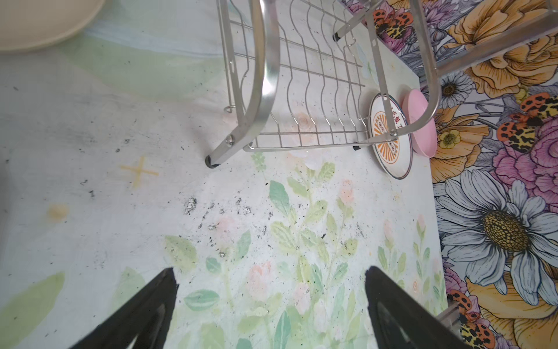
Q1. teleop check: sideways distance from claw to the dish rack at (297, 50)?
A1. Right: 50 millimeters.

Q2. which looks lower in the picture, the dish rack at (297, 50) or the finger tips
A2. The finger tips.

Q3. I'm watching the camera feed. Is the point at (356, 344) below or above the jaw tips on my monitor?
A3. Below.

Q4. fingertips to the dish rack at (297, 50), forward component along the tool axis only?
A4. 342 millimeters.

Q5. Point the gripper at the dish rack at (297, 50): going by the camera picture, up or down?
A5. Up.

